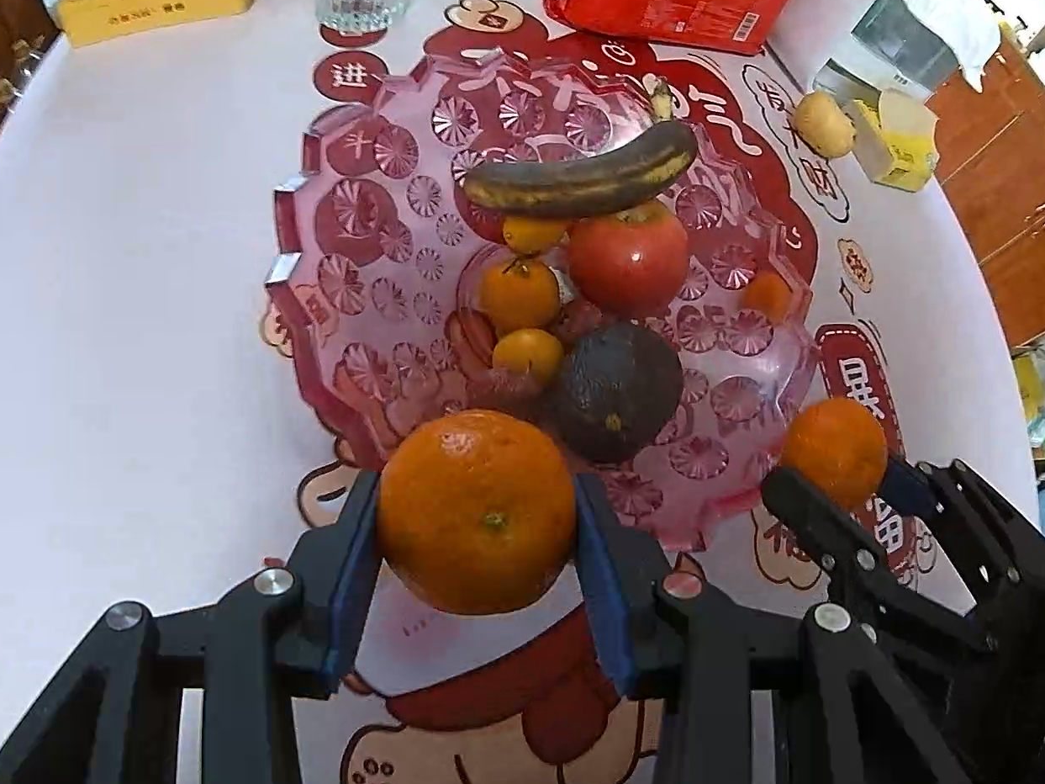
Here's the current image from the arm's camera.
Before I do anything, I need to know how wide the mandarin located at 475,520 is. Answer in cm. Just the number. 4.0
Before I do anything, I need to know how wide the avocado is. Answer in cm. Just the number. 5.0
Which one is closer up, the mandarin located at 475,520 or the pink tray? mandarin
